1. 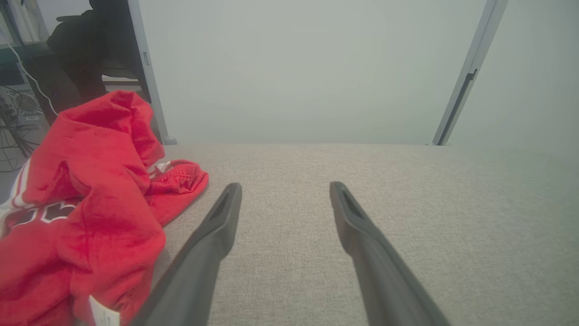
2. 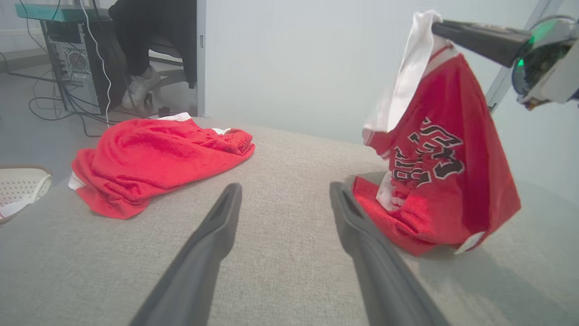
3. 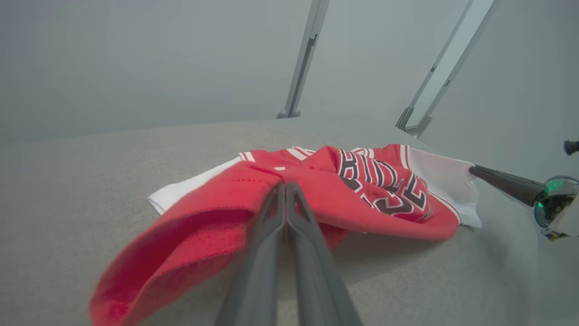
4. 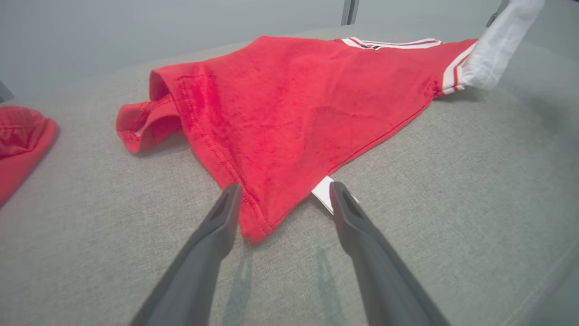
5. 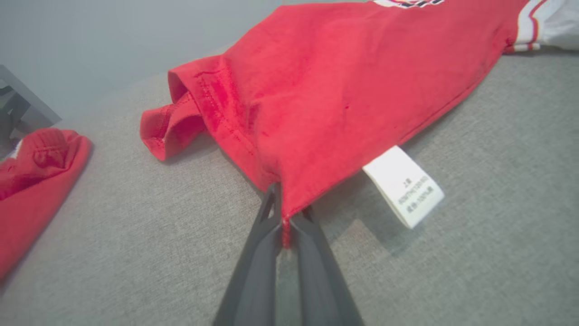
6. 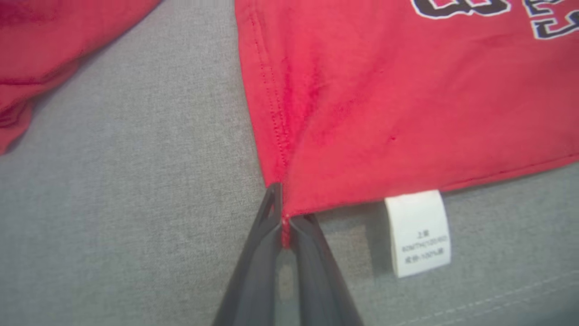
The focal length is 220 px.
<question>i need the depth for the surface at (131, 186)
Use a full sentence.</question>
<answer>The range from the camera to the surface at (131, 186) is 117 mm.</answer>
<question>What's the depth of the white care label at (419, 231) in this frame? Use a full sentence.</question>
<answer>The distance from the camera to the white care label at (419, 231) is 86 mm.</answer>
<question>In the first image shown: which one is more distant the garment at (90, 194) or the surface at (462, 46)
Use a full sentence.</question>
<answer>Out of the garment at (90, 194) and the surface at (462, 46), the one further from the camera is the surface at (462, 46).</answer>
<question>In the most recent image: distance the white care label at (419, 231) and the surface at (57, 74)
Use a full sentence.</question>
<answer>Going straight from the white care label at (419, 231) to the surface at (57, 74) covers 237 mm.</answer>
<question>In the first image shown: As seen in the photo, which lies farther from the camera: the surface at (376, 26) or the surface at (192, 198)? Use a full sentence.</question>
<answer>Between the surface at (376, 26) and the surface at (192, 198), the greater distance from the camera belongs to the surface at (376, 26).</answer>
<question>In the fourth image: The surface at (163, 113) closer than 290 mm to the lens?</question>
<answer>Yes</answer>
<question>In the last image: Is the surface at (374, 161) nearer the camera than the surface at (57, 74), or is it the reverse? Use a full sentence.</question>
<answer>Of the surface at (57, 74) and the surface at (374, 161), the one nearer the lens is the surface at (374, 161).</answer>
